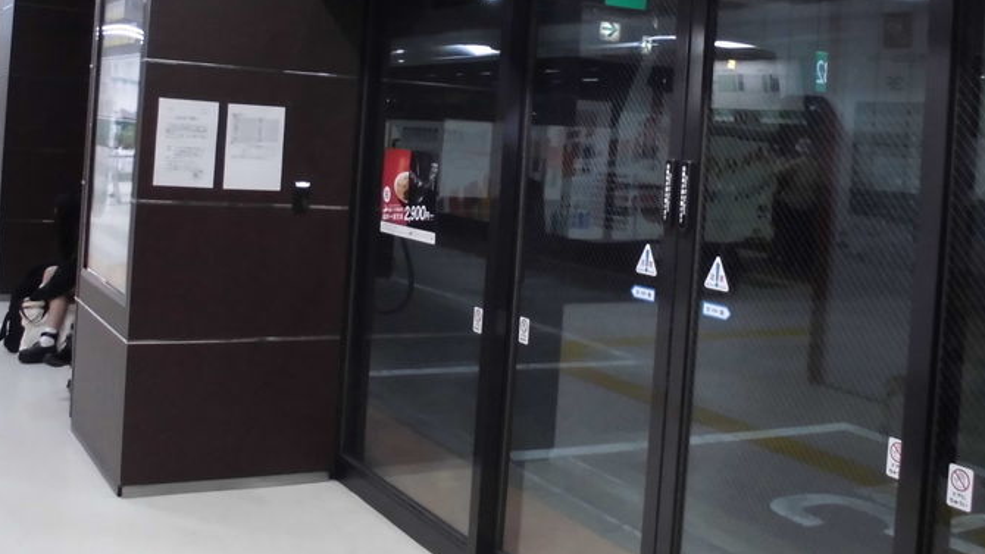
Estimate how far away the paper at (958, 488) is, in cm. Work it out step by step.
Opposite edges: (962, 464), (957, 511)
Actual span ≈ 10.0 cm
Span in pixels = sqrt((962 - 957)^2 + (511 - 464)^2) = 47 px
Focal length ≈ 1130 px
Distance = focal length * actual span / span in pixels = 1130 * 10.0 / 47 = 240.4 cm
